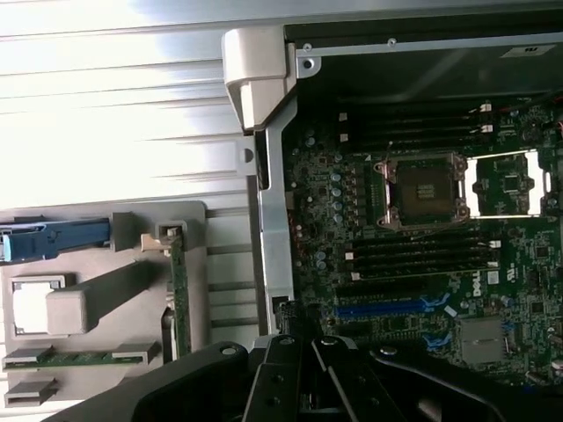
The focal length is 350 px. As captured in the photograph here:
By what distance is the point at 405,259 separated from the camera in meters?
0.35

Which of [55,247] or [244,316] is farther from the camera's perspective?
[244,316]

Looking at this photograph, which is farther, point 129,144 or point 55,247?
point 129,144

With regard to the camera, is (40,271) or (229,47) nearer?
(229,47)

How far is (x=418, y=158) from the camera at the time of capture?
0.35 m

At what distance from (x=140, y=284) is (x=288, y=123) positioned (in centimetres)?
23.0

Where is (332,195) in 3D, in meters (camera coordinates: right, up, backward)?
(0.052, 0.020, -0.352)

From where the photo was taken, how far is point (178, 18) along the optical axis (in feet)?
1.19

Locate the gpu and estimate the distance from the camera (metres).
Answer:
(179, 298), 0.303 metres

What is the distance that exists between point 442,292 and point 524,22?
249 millimetres

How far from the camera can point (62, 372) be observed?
0.37 meters

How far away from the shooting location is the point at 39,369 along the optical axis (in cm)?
34.1

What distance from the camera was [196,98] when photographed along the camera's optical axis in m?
0.37

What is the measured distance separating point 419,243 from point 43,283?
387 mm

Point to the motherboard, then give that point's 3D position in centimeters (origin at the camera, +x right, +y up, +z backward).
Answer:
(528, 290), at (26.1, -7.9, -36.1)

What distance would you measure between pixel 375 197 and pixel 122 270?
252mm

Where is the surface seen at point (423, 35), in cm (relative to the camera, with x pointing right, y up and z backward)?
(8.5, 10.7, -20.3)

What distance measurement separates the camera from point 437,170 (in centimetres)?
35.3

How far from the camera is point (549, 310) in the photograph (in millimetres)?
362
